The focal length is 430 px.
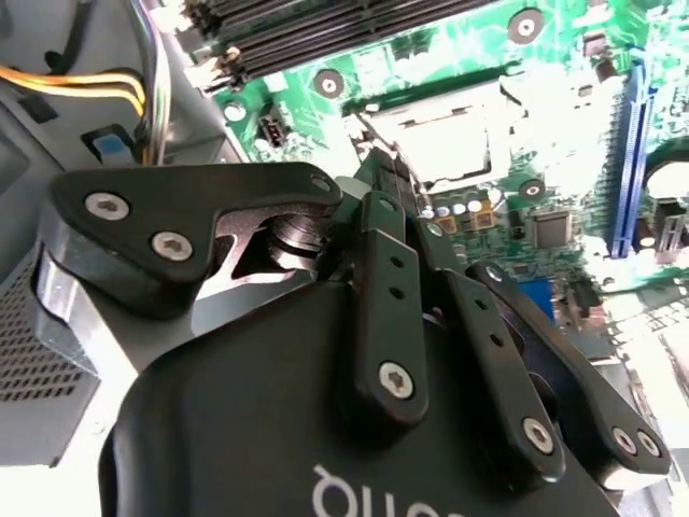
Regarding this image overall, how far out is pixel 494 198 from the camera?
0.687 ft

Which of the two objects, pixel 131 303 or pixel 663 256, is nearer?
pixel 131 303

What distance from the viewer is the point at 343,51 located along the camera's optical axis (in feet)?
0.53

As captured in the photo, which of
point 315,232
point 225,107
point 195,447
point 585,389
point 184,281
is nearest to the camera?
point 195,447

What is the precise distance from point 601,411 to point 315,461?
71mm

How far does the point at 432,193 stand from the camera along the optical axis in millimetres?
206

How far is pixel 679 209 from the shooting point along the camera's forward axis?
0.20 m

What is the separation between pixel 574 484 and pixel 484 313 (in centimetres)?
3.7

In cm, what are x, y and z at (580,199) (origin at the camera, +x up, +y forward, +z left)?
(2.8, 20.6, -11.6)

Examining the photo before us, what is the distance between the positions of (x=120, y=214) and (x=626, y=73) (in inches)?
7.09

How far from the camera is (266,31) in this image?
0.16 meters

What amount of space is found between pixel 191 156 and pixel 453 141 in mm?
123

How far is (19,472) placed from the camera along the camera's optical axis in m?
0.11

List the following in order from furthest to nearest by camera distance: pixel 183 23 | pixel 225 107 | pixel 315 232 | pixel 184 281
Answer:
1. pixel 225 107
2. pixel 183 23
3. pixel 315 232
4. pixel 184 281

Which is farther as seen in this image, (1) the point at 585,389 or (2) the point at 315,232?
(2) the point at 315,232

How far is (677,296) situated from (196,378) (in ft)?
0.90

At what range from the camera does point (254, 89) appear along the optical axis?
180mm

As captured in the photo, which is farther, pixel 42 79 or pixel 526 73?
pixel 526 73

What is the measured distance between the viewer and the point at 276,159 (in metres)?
0.21

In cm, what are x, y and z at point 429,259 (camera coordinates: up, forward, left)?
(-0.1, 12.0, -2.4)

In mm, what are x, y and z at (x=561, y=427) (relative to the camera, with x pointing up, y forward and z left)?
(-39, 98, -51)

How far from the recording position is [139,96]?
0.539 feet
